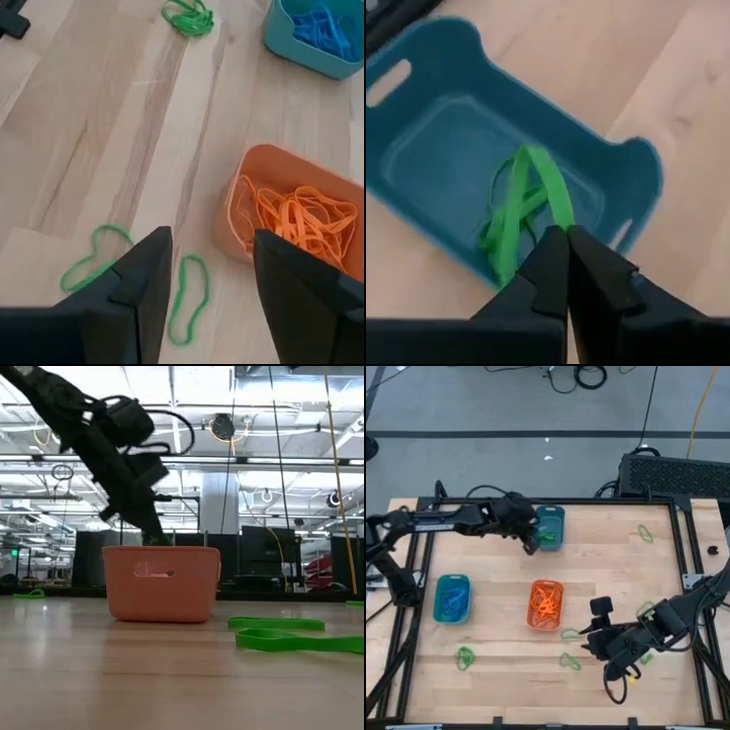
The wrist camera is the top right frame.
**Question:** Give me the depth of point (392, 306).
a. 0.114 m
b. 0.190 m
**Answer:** b

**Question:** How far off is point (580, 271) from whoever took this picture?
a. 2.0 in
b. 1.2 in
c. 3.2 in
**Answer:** c

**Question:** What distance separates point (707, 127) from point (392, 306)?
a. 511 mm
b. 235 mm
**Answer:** b

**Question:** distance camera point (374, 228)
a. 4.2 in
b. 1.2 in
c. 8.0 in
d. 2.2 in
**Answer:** c

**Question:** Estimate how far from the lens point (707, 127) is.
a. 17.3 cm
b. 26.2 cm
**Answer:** b

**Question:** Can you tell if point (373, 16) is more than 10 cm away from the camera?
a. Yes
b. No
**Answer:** a

